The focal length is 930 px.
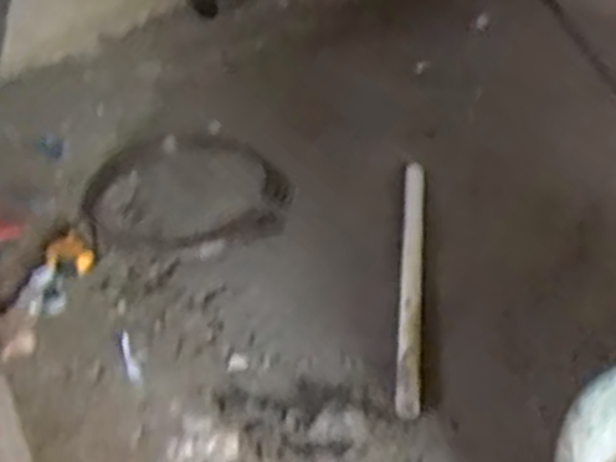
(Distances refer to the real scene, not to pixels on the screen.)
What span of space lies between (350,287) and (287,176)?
10.48 inches

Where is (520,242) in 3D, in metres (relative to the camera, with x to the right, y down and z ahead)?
(0.281, 0.016, 1.230)

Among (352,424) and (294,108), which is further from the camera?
(294,108)

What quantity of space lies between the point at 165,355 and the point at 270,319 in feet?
0.448

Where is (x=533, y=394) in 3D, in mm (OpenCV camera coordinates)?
(253, 183, 1045)

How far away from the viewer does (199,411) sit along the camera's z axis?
3.427 feet

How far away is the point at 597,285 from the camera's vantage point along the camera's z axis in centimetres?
115.2

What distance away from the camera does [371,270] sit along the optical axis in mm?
1210

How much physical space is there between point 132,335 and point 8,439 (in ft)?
0.657

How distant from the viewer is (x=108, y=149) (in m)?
1.479

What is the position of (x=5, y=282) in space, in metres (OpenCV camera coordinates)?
(-0.379, 0.065, 1.158)

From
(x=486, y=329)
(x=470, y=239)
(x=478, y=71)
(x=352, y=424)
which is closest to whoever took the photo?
(x=352, y=424)

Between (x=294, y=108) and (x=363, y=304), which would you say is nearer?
(x=363, y=304)

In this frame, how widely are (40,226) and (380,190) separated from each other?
48.2 centimetres

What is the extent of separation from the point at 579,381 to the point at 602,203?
29.2 cm

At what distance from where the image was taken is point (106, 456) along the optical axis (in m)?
0.999

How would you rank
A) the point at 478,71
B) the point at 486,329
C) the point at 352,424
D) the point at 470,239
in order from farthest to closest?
the point at 478,71, the point at 470,239, the point at 486,329, the point at 352,424

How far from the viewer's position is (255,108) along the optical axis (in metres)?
1.609

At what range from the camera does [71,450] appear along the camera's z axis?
99.6cm

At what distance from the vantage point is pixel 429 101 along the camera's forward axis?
149.8cm

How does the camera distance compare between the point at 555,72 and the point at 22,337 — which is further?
the point at 555,72

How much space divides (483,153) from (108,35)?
0.718 m

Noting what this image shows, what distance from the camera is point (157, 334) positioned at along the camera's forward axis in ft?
3.752
